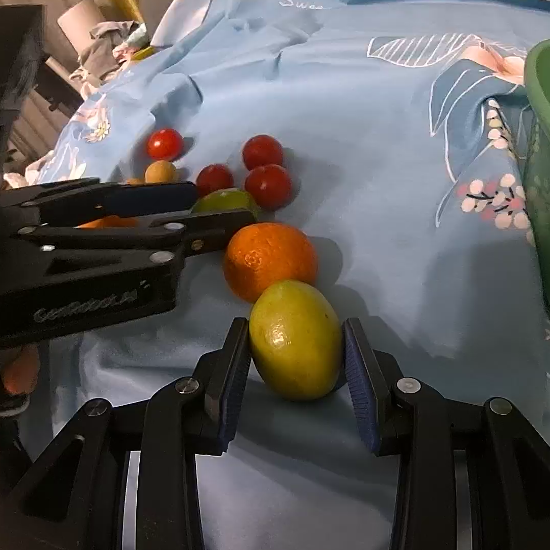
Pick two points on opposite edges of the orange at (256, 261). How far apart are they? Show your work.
Physical span ~ 4.1 cm
Opposite edges: (223, 272), (312, 245)
Apparent span = sqrt((312 - 223)**2 + (272 - 245)**2) = 93 px
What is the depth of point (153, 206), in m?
0.167
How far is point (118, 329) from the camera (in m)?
0.145
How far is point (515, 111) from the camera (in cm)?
15.0
